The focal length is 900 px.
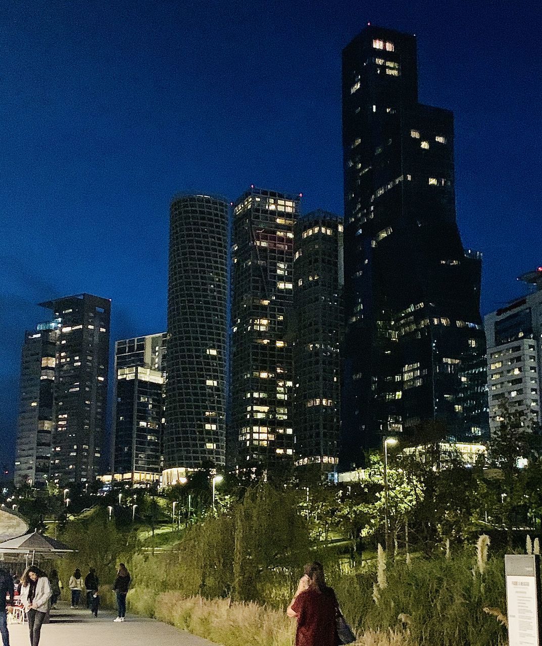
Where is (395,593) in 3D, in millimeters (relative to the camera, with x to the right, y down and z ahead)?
(2156, 4682, 15477)

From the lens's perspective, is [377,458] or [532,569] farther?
[377,458]

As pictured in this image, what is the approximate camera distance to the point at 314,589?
34.0ft

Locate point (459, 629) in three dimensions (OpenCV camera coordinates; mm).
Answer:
(2806, 4551, 13305)

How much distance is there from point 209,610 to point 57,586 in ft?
62.0

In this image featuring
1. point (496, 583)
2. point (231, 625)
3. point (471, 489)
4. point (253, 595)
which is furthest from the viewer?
point (471, 489)

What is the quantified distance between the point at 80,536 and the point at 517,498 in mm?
19552

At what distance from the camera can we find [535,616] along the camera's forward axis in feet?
29.4

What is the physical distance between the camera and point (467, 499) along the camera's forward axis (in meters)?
44.1

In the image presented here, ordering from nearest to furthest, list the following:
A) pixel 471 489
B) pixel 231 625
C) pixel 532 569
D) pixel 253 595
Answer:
pixel 532 569 < pixel 231 625 < pixel 253 595 < pixel 471 489

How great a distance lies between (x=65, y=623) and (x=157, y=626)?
3070 mm

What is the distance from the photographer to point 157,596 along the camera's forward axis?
1087 inches

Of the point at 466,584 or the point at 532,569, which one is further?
the point at 466,584

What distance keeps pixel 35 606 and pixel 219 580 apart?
802cm

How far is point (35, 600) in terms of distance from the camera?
55.7 feet

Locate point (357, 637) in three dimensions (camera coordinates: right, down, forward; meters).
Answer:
(1.30, 4.75, 13.50)

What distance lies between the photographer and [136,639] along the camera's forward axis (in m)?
19.4

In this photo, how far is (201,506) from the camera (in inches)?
2950

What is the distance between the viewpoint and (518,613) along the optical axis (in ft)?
30.2

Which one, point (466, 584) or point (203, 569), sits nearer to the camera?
point (466, 584)

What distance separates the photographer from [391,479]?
47969 mm

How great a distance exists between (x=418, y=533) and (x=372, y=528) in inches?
99.2

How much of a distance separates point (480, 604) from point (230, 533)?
458 inches
